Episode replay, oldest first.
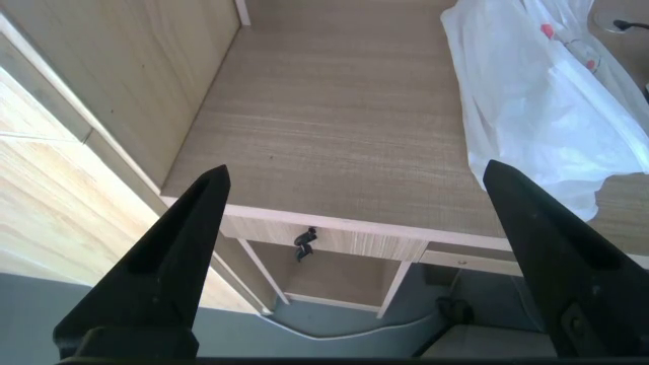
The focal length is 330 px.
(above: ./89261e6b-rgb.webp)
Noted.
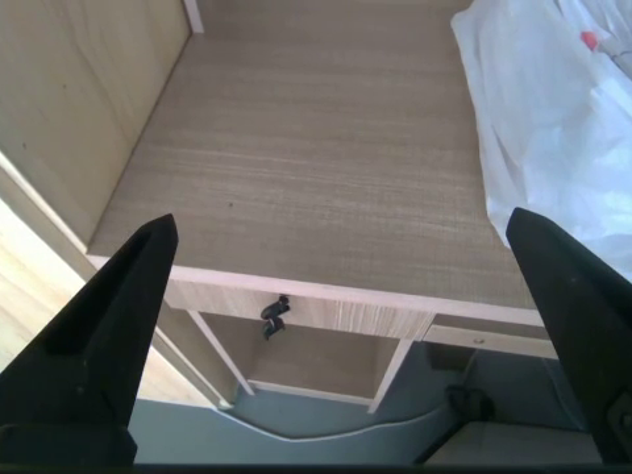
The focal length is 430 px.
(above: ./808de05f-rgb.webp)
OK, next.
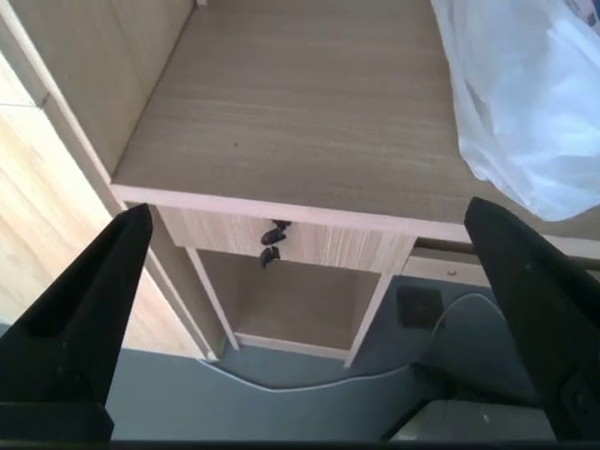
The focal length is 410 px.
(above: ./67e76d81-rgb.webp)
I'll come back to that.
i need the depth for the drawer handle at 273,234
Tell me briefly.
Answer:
42.5 centimeters or so.
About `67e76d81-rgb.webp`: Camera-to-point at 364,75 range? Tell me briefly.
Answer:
About 49.1 centimeters.
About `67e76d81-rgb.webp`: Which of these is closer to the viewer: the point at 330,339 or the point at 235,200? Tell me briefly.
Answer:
The point at 235,200, it seems.
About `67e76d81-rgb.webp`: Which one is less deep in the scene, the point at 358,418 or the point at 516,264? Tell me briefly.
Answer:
The point at 516,264, I think.
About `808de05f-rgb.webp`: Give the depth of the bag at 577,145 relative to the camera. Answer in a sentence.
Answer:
The bag at 577,145 sits about 28.3 centimeters away.
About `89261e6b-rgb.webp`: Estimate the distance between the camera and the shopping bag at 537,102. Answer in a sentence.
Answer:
That's 27.4 centimeters.
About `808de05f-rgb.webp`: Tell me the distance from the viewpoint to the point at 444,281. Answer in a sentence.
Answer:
Its depth is about 35.0 centimeters.
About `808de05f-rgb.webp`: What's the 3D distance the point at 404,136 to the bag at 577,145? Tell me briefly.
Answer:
roughly 18.0 centimeters
